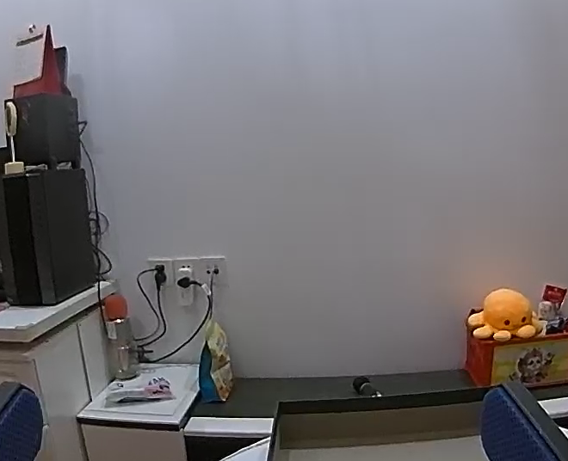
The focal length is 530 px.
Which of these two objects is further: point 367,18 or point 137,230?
point 137,230

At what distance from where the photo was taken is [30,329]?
1141 mm

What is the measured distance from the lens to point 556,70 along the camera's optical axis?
1462 mm

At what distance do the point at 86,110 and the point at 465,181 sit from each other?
1208 mm

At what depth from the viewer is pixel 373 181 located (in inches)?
60.91

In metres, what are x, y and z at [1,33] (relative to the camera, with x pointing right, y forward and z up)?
(-1.007, 1.617, 0.714)

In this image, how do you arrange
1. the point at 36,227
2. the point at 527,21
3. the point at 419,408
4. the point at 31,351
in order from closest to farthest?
the point at 419,408
the point at 31,351
the point at 36,227
the point at 527,21

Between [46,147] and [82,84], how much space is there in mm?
355

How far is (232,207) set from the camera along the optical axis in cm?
159.2

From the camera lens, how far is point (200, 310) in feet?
5.306

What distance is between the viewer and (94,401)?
1372mm

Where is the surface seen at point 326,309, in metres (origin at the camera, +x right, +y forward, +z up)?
(0.130, 1.598, -0.238)

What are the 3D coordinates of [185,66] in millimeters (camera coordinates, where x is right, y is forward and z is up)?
(-300, 1562, 506)

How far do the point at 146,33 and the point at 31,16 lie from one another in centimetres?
46.4

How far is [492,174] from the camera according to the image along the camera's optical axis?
1513 mm

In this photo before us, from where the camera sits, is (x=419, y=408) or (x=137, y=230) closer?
(x=419, y=408)

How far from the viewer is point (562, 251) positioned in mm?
1516

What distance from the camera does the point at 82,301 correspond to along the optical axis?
140.8cm

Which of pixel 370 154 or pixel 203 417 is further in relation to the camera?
pixel 370 154

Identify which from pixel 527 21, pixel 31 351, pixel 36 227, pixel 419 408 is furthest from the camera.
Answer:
pixel 527 21

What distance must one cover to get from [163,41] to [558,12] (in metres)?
1.277

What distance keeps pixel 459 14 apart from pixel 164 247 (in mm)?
1170

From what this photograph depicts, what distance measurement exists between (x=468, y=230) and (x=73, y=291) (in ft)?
3.866
